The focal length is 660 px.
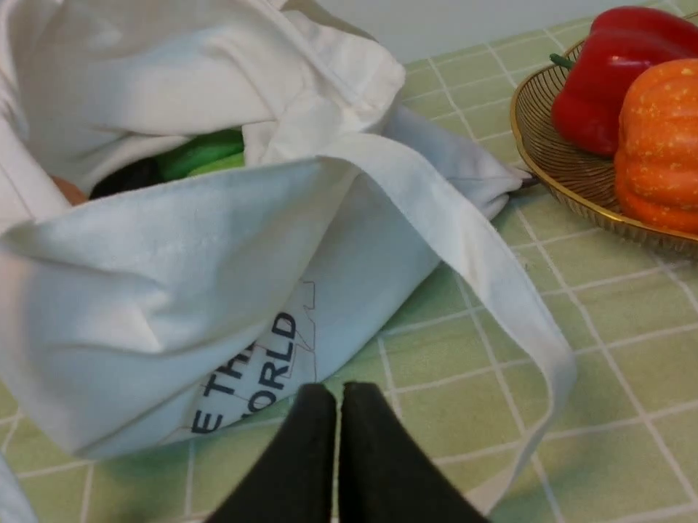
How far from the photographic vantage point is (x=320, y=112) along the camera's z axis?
0.998 feet

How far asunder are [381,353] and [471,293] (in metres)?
0.060

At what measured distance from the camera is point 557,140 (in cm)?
41.9

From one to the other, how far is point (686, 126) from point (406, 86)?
0.259m

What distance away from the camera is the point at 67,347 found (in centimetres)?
22.3

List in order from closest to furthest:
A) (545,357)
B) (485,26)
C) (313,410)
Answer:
(313,410) < (545,357) < (485,26)

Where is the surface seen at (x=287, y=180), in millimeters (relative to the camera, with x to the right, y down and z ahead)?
(-21, -28, 226)

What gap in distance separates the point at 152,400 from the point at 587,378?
0.184 meters

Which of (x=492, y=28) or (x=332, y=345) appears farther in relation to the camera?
(x=492, y=28)

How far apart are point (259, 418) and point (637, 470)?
15.9cm

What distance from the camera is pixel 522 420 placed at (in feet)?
0.916

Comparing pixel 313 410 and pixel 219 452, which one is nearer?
pixel 313 410

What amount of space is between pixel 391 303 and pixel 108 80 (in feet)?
0.655

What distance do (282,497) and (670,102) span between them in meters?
0.298

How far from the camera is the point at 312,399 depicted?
105mm

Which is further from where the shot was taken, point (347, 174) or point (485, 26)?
point (485, 26)

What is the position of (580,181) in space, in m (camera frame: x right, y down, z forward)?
(0.134, -0.046, 0.386)

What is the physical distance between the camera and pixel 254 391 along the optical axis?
0.288 meters

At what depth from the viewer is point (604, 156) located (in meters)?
0.402

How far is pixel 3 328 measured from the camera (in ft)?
0.693

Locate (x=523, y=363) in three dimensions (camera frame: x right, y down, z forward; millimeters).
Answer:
(79, 47, 302)

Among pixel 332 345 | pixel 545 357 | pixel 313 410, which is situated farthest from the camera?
pixel 332 345

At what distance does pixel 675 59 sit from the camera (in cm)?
34.7
